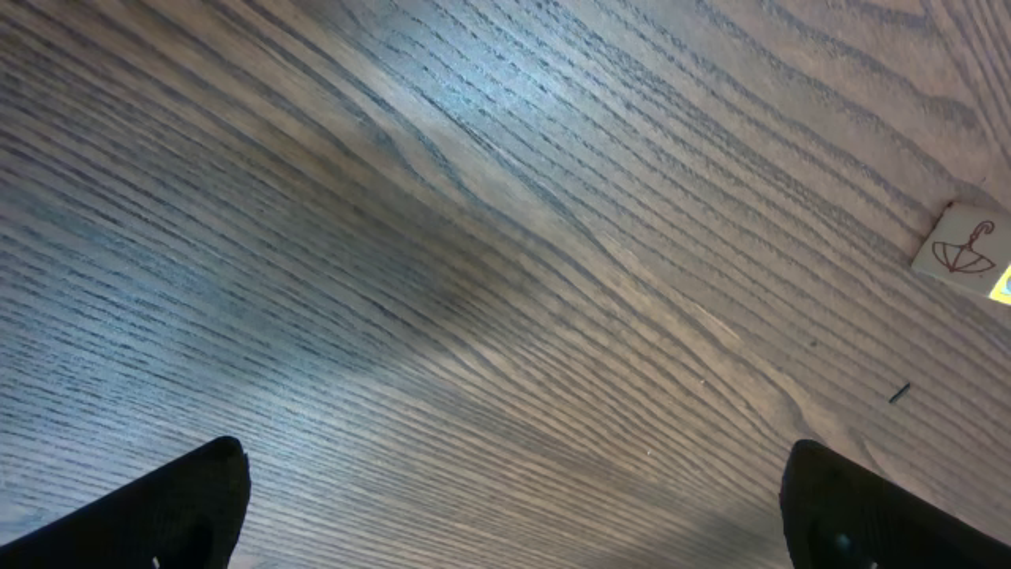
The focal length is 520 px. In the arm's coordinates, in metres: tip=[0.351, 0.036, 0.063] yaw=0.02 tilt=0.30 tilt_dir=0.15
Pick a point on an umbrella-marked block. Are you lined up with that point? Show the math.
Umbrella-marked block: at (964, 255)
Where the gripper would land: (436, 300)
Error right in the picture ≈ 0.206 m
Error up in the picture ≈ 0.001 m
Picture right, in the arm's axes = (cos(yaw), sin(yaw)) = (cos(0.02), sin(0.02)) = (1.000, 0.020)
Picture up, in the arm's axes = (-sin(yaw), cos(yaw)) = (-0.020, 1.000)
Move = error right × picture right + error up × picture up = 0.206 × (1.000, 0.020) + 0.001 × (-0.020, 1.000) = (0.206, 0.005) m
Target = tip + move = (0.351, 0.036) + (0.206, 0.005) = (0.557, 0.041) m
Distance to move = √(0.206² + 0.005²) = 0.206 m
Lined up (within 0.02 m)? 0.206 ≥ 0.02, so no
